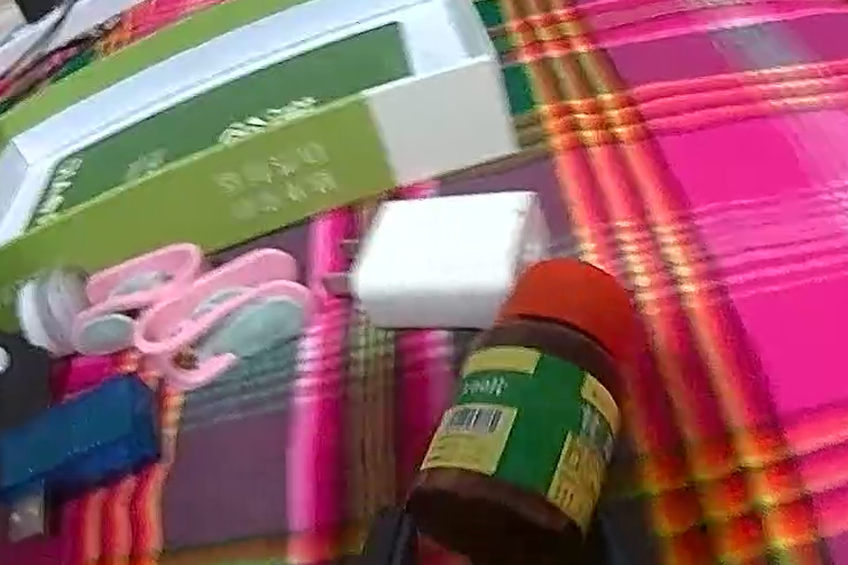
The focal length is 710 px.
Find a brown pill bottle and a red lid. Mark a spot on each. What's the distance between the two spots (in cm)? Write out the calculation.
Brown pill bottle: pixel (515, 464), depth ≈ 10.7 cm
Red lid: pixel (578, 293), depth ≈ 13.5 cm
Gap across the image ≈ 3.1 cm
Depth gap = 13.5 − 10.7 = 2.8 cm
Straight-line distance = √(gap across the image² + depth gap²) = √(3.1² + 2.8²) = 4.2 cm
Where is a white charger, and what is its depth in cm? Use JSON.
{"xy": [438, 263], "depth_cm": 15.8}
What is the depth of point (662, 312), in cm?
16.0
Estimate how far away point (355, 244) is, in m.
0.20
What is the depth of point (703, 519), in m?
0.13
